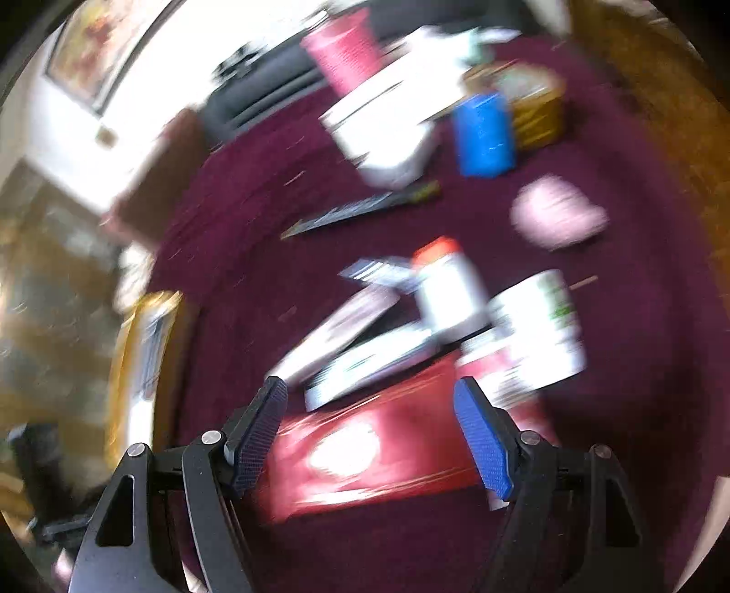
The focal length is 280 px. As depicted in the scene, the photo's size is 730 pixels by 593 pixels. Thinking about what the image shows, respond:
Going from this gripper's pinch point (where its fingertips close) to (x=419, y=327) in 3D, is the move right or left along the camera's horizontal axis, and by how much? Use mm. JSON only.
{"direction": "right", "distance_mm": 31}

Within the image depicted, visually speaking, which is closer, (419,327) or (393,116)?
(419,327)

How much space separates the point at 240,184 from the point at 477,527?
0.527 metres

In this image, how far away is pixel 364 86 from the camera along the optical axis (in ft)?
1.033

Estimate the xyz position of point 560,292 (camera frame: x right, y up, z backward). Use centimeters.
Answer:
(12.4, 1.0, -14.7)

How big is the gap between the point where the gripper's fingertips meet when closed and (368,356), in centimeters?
5.0

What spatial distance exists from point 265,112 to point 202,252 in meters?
1.167

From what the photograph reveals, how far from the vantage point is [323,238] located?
0.851 ft

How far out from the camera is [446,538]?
12.7 centimetres

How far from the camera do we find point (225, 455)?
0.068m

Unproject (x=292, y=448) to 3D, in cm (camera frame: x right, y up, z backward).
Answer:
(-5.0, -9.7, -17.4)

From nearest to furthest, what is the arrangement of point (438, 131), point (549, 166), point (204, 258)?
point (549, 166), point (438, 131), point (204, 258)

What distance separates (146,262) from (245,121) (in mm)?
1037

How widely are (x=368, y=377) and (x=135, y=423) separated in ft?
1.319

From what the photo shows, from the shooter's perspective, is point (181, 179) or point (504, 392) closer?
point (504, 392)

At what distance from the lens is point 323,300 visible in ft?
0.765

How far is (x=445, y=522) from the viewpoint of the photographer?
0.132 meters

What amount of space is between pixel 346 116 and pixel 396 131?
125 millimetres

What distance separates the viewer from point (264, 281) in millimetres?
280

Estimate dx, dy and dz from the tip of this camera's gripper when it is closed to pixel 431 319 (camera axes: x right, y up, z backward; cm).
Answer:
(3.8, 3.0, -3.4)

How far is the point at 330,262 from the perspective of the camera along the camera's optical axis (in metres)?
0.244

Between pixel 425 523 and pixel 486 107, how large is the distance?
0.964 feet

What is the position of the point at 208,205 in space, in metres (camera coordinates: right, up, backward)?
(-0.299, 0.199, -0.454)

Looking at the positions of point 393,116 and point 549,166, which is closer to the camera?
point 549,166

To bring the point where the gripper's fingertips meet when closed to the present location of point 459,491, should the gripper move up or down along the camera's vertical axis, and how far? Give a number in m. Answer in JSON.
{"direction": "down", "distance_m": 0.073}

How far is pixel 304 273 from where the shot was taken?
25.5cm

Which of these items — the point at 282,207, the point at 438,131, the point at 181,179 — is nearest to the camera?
the point at 438,131
